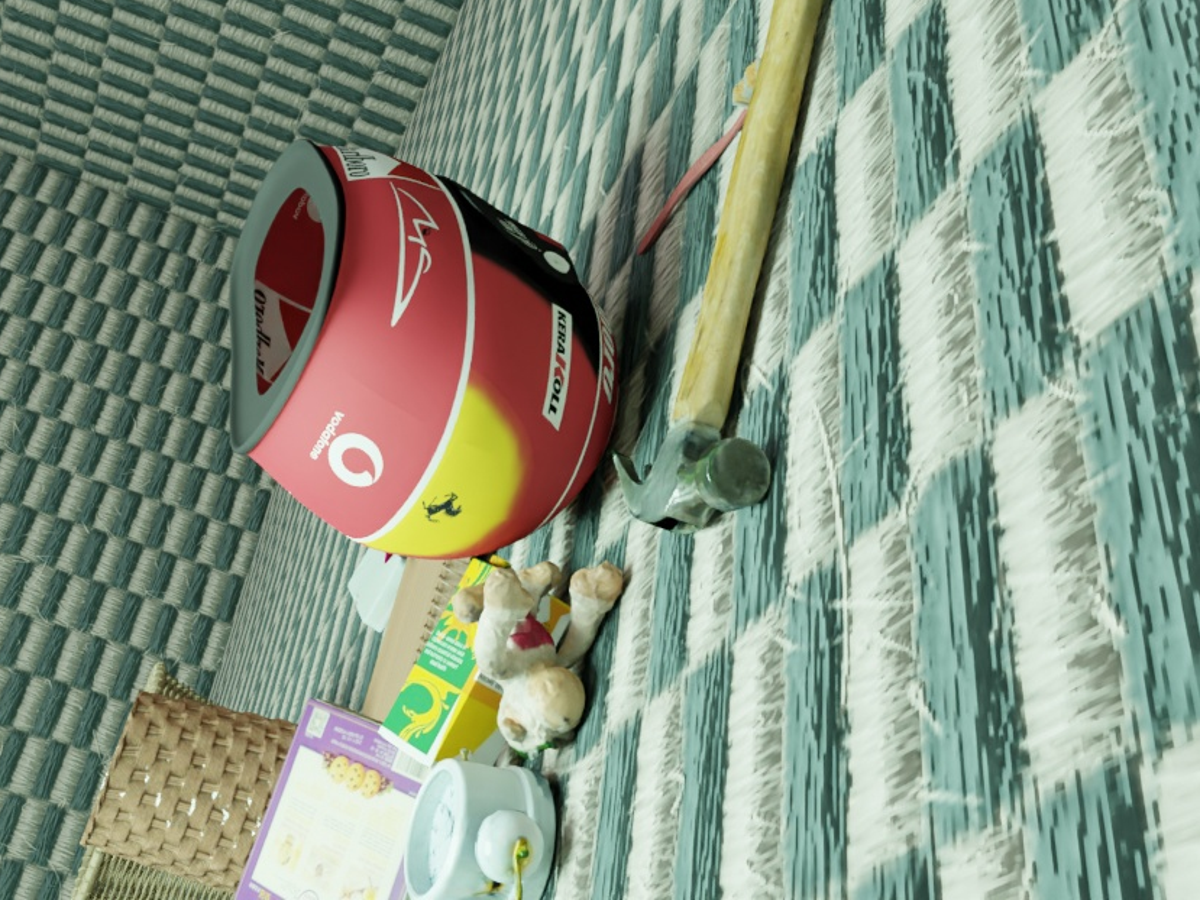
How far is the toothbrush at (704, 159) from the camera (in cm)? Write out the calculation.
Opposite edges: (756, 63), (636, 255)
Real span parallel to the image plane ≈ 13.9 cm
Apparent span = sqrt((756 - 636)^2 + (255 - 63)^2) = 226 px
Focal length ≈ 1330 px
Distance from the camera = focal length * real span / apparent span = 1330 * 13.9 / 226 = 81.8 cm
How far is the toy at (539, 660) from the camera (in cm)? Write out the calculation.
Opposite edges: (538, 563), (538, 753)
Real span parallel to the image plane ≈ 9.9 cm
Apparent span = 753 - 563 = 190 px
Distance from the camera = focal length * real span / apparent span = 1330 * 9.9 / 190 = 69.3 cm
